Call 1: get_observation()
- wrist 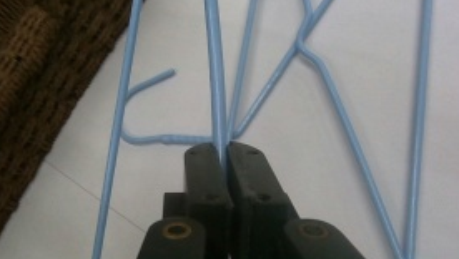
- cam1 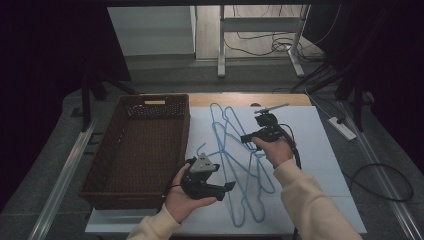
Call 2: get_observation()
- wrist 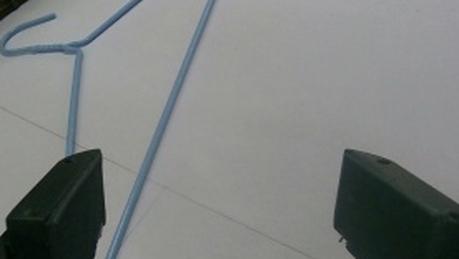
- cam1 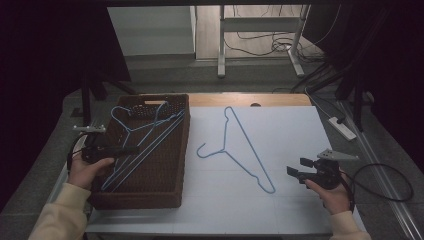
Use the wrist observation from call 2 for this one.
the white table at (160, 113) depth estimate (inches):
9.1
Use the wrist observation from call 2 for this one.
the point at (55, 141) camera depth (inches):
9.0
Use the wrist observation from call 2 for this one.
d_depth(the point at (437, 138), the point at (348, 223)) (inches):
3.6
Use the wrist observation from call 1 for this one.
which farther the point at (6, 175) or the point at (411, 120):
point at (6, 175)
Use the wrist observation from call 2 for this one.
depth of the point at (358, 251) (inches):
3.7
